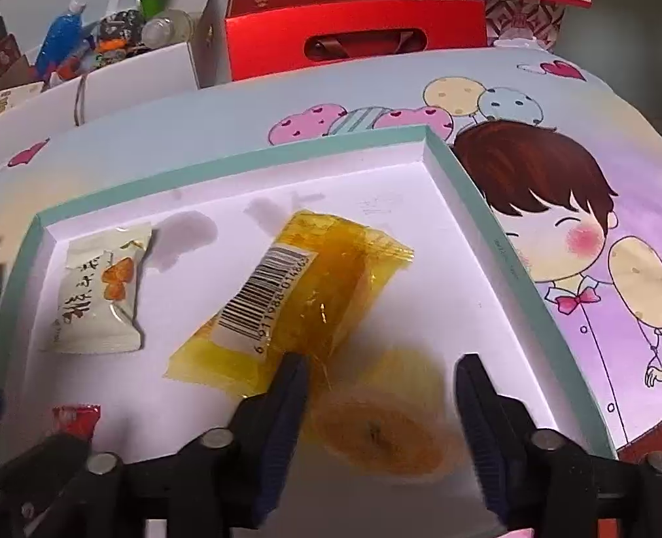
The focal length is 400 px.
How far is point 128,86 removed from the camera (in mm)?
382

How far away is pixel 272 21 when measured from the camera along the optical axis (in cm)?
40.0

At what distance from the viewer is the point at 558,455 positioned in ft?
0.212

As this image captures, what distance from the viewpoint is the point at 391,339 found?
19.1 cm

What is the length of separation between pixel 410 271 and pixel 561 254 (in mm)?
90

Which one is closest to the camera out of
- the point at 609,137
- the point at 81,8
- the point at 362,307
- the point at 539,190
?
the point at 362,307

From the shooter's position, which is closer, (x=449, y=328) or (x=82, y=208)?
(x=449, y=328)

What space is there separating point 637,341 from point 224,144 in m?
0.316

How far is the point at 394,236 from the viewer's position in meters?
0.230

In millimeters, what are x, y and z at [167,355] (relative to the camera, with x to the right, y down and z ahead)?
(-86, 45, 195)

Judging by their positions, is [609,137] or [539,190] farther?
[609,137]

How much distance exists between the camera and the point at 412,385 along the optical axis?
17.4cm

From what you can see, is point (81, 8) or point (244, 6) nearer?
point (244, 6)

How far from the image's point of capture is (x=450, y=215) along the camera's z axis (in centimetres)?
23.7

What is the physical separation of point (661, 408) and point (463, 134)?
231 mm

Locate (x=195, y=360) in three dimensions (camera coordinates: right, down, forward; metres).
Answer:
(-0.053, 0.036, 0.149)

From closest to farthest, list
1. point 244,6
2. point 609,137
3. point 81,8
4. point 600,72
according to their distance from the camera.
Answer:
1. point 609,137
2. point 244,6
3. point 81,8
4. point 600,72

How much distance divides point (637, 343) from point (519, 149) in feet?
0.528

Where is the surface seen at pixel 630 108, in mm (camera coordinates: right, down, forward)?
(297, -162, 299)

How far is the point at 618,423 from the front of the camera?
0.469 ft

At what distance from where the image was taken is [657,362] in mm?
156

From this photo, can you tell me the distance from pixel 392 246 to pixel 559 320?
0.311ft

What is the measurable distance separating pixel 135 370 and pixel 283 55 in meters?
0.383
